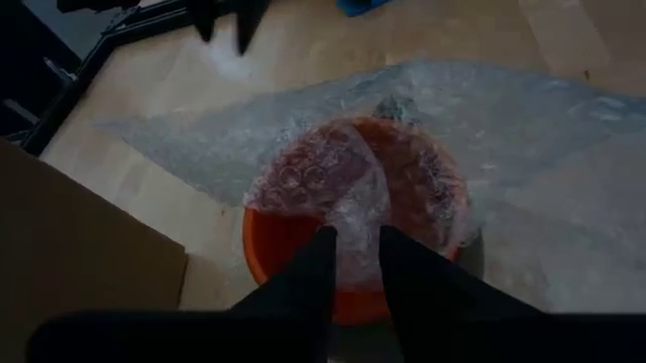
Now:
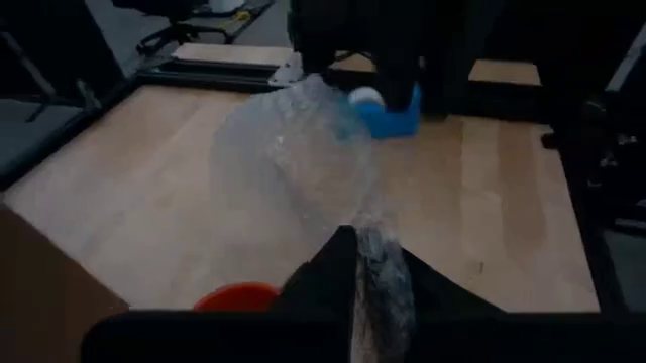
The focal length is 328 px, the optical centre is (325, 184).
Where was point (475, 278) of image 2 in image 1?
[583, 89]
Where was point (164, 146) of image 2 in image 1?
[160, 93]
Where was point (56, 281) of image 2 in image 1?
[84, 219]
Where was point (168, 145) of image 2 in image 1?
[164, 90]
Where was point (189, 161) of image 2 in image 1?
[193, 96]
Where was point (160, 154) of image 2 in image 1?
[160, 101]
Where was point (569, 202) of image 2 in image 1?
out of view
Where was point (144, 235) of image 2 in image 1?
[173, 179]
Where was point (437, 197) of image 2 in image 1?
[495, 27]
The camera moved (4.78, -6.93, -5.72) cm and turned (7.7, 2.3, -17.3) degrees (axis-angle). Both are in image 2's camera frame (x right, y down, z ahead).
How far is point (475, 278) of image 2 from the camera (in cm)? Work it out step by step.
Same point in image 1: (583, 89)
Lens distortion: small
Corrected for the turn = (583, 89) rotated by (-7.7, -2.3, 17.3) degrees = (568, 211)
Parallax in x = 568 − 475 = 93 px
Pixels from centre = 568 − 325 = 243 px
Depth = (focal length × move right − pixels from centre × move ahead) ÷ parallax = (328 × 4.78 − 243 × (-5.72)) ÷ 93 = (1567.84 − (-1389.96)) ÷ 93 = 2957.8 ÷ 93 = 31.8 cm
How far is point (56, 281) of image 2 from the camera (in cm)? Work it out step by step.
Same point in image 1: (84, 219)
Lens distortion: small
Corrected for the turn = (84, 219) rotated by (-7.7, -2.3, 17.3) degrees = (55, 186)
Parallax in y = 186 − 281 = -95 px
Pixels from centre = 186 − 184 = 2 px
Depth = (focal length × move down − pixels from centre × move ahead) ÷ parallax = (328 × (-6.93) − 2 × (-5.72)) ÷ (-95) = (-2273.04 − (-11.44)) ÷ (-95) = -2261.6 ÷ (-95) = 23.8 cm
